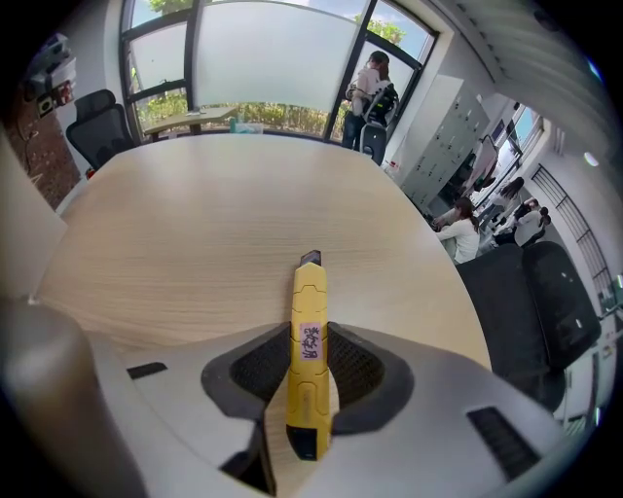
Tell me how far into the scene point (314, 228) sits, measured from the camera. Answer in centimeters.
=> 21.8 cm or so.
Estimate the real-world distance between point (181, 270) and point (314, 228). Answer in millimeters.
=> Roughly 183 mm in a straight line.
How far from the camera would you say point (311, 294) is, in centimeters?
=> That's 11.6 cm.
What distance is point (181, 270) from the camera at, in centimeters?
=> About 13.6 cm.
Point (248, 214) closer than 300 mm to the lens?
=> Yep.
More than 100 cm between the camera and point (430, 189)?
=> Yep.
